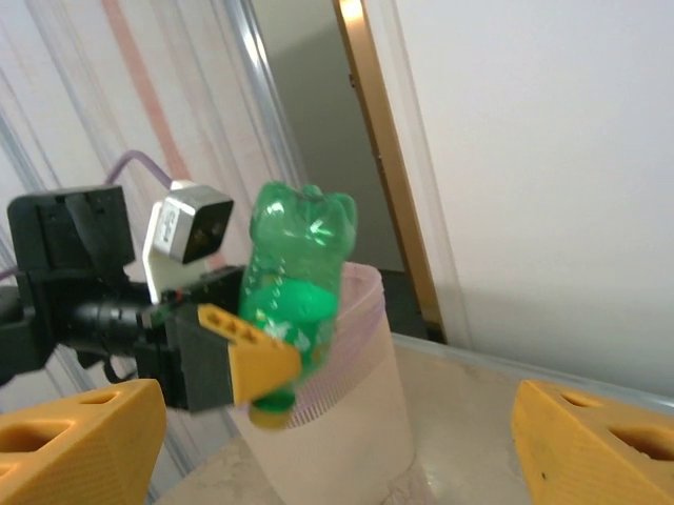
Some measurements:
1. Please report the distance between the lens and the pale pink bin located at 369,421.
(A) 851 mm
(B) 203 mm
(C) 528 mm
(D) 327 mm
(C)
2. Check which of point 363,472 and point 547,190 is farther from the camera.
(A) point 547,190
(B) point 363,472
(A)
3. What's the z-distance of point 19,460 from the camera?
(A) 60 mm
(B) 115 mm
(A)
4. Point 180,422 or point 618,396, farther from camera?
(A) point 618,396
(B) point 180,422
(B)
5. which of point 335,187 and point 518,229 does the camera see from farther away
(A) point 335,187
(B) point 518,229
(A)
